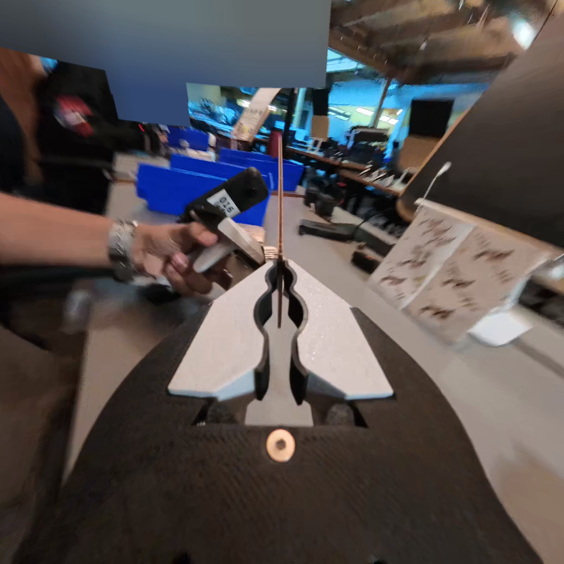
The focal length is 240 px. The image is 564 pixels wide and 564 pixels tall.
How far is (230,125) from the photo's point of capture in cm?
474.5

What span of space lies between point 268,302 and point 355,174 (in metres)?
2.500

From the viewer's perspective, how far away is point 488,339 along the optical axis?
0.382 meters

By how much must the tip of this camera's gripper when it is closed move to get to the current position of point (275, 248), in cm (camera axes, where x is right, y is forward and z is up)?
(-1.3, 35.2, 5.7)

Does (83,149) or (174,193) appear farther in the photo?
(83,149)

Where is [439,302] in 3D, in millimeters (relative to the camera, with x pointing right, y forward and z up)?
(246, 369, -32)

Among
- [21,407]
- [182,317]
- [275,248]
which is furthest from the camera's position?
[275,248]

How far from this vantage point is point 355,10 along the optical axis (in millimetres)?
4849

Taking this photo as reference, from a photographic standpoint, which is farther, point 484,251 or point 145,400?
point 484,251

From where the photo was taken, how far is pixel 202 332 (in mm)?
82

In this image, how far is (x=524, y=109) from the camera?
370 mm

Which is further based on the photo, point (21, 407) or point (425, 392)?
point (21, 407)

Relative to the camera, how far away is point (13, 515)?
12.6cm

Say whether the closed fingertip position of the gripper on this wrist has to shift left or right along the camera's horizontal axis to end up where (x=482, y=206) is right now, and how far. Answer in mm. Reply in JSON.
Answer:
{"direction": "right", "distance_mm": 315}

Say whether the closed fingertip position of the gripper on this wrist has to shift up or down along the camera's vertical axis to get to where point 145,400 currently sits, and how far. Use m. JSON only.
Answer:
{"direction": "down", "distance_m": 0.045}

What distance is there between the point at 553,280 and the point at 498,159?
205 mm

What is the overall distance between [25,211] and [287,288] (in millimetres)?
314

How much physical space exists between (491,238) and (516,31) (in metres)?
4.880

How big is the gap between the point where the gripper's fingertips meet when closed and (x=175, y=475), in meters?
0.121

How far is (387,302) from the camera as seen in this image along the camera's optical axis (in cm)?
42.4

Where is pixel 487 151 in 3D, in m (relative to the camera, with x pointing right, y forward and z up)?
(0.337, 0.388, 0.214)

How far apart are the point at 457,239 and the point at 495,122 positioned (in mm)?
215

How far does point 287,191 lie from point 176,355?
1001 mm

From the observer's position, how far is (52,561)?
38 mm

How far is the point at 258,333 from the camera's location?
82 mm

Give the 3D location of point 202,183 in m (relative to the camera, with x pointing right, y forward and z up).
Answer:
(-0.171, 0.508, 0.211)

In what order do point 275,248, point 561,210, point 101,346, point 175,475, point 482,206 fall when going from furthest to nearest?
point 275,248 → point 482,206 → point 561,210 → point 101,346 → point 175,475
